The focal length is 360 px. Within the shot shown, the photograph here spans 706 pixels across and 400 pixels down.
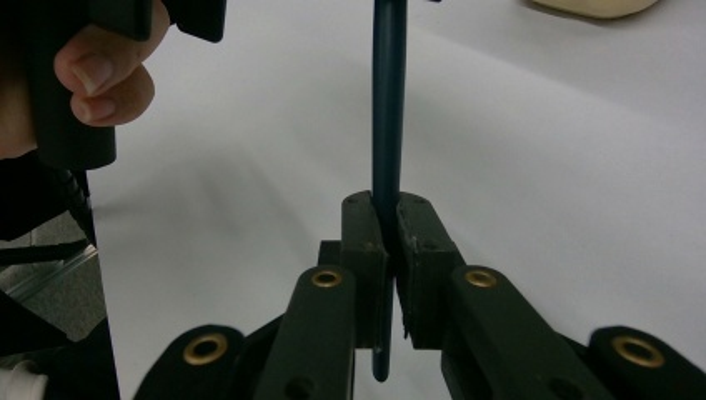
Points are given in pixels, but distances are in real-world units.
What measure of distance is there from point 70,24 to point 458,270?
152 mm

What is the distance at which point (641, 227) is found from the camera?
0.13 meters

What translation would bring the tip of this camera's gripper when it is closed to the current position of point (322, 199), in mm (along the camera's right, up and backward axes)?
(-24, 7, -75)

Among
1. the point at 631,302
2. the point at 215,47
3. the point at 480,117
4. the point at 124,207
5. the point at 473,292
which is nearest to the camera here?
the point at 473,292

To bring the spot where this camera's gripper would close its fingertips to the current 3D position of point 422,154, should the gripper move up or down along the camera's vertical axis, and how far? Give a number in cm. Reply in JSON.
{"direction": "up", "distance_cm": 3.0}

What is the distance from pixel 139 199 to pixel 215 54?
0.17 metres

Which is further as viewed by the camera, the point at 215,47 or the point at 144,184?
the point at 215,47

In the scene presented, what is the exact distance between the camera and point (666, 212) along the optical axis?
13.4 centimetres

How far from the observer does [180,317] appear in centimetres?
17.0

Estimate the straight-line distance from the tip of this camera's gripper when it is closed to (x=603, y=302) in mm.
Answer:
83

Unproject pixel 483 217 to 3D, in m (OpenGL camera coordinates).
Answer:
(0.056, -0.008, -0.155)

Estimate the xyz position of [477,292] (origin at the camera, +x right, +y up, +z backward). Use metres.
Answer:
(0.022, -0.016, -0.063)

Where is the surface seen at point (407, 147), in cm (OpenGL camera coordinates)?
(2.9, 2.7, -19.2)

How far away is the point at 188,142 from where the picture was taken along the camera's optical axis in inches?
10.10

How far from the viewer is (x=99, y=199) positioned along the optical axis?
0.25m

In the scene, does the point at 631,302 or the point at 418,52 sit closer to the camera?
the point at 631,302

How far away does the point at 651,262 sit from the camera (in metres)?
0.12

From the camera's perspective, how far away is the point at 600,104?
17.2cm

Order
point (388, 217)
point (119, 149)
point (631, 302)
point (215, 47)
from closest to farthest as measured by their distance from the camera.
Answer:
1. point (388, 217)
2. point (631, 302)
3. point (119, 149)
4. point (215, 47)

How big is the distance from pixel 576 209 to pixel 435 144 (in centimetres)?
7.2

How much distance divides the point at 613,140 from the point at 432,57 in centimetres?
11.8

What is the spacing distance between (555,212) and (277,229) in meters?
0.13

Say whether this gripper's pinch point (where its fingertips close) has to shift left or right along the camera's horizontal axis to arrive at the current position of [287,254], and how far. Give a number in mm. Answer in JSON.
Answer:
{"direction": "left", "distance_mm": 40}

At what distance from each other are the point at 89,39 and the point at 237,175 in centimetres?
10.9

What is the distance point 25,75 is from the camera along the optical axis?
13.5 centimetres

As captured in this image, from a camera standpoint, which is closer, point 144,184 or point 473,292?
point 473,292

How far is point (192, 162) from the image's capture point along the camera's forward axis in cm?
24.1
